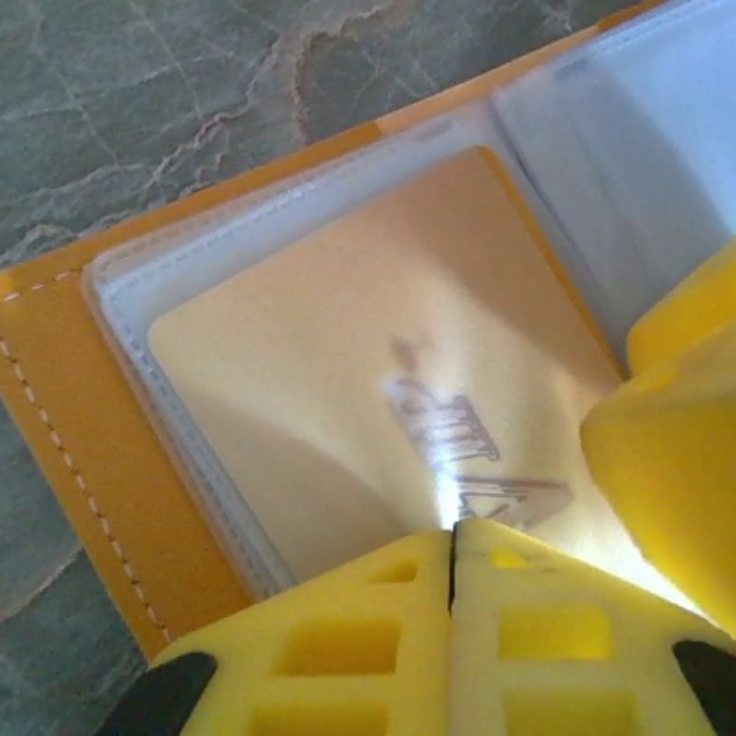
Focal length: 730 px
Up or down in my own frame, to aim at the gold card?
up
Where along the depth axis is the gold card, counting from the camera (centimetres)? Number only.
9.9
